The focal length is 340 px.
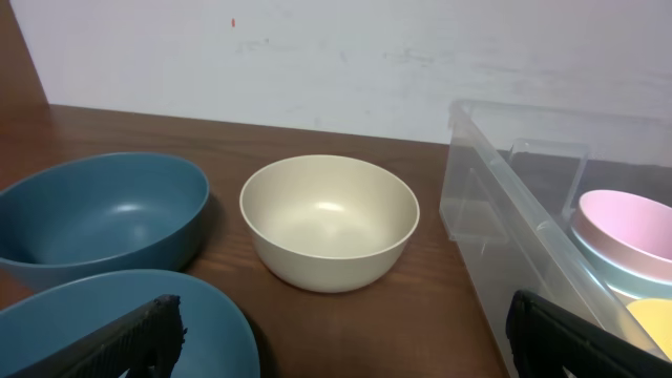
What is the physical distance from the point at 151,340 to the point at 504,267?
0.242 m

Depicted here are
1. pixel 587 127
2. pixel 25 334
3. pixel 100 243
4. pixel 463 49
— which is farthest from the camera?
pixel 463 49

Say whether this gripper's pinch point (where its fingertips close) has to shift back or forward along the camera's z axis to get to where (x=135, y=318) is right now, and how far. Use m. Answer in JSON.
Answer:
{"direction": "back", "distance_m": 0.018}

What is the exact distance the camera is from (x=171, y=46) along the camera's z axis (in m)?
0.563

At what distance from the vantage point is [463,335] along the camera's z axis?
28.2 cm

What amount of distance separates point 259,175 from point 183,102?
36.3 centimetres

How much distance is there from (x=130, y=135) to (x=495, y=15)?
593 mm

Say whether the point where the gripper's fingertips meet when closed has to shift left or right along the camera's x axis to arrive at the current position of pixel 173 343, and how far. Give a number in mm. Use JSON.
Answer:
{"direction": "left", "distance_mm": 44}

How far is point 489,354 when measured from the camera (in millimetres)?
269

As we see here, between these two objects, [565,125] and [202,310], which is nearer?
[202,310]

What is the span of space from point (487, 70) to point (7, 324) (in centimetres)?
61.5

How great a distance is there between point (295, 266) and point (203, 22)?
46.4 cm

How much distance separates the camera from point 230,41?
21.72 inches

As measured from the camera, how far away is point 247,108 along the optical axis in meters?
0.609

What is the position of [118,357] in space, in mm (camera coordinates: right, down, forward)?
(-46, 35, 71)

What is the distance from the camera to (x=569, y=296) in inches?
6.65

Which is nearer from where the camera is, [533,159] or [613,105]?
[533,159]

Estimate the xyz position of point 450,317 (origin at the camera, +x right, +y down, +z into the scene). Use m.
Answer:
(0.098, 0.112, 0.296)

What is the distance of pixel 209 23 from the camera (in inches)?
21.28

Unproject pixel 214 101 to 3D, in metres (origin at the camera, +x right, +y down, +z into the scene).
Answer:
(-0.222, -0.158, 0.607)

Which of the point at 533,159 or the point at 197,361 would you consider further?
the point at 533,159

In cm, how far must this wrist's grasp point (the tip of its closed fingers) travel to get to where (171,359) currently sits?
4.6

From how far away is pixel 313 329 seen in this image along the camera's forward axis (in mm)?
276

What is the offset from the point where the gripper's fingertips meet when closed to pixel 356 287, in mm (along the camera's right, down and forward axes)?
(16, 50, 198)

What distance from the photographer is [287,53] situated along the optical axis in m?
0.554

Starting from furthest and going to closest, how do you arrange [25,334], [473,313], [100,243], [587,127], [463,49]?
[463,49] > [587,127] > [100,243] > [473,313] > [25,334]

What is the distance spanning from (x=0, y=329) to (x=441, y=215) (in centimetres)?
39.5
